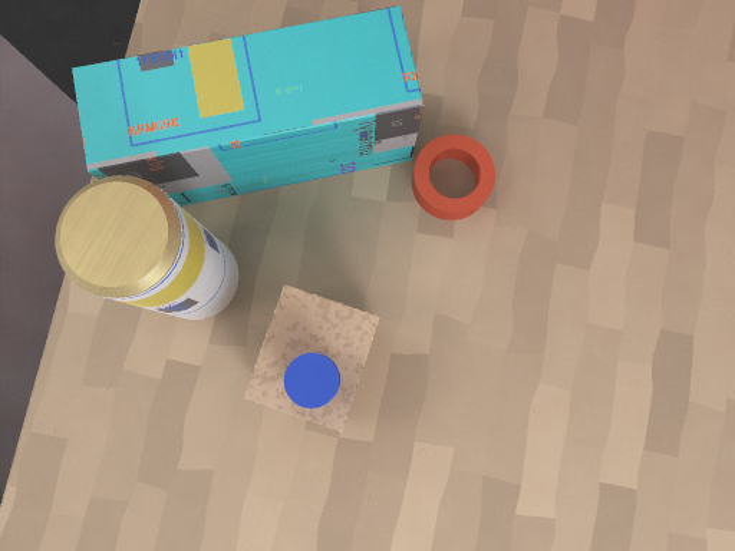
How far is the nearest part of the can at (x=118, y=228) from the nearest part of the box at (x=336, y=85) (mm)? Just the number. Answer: 21
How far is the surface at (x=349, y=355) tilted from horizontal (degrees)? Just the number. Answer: 0
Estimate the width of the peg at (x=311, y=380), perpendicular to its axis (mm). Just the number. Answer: 27
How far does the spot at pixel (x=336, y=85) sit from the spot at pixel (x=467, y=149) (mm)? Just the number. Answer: 104
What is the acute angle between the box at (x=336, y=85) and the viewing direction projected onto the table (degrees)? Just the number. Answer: 75
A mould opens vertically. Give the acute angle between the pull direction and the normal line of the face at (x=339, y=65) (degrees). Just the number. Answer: 0
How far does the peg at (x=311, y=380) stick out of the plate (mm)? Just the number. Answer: 19
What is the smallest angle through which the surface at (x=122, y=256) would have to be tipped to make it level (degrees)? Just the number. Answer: 0
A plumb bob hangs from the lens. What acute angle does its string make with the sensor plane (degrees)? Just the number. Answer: 82
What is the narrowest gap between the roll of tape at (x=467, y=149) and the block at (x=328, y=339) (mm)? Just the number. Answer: 78
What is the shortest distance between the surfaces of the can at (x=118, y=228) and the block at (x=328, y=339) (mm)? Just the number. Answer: 36
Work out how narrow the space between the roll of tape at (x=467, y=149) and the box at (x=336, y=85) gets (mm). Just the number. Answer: 4
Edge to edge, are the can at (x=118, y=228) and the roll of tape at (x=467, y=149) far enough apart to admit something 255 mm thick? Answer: No
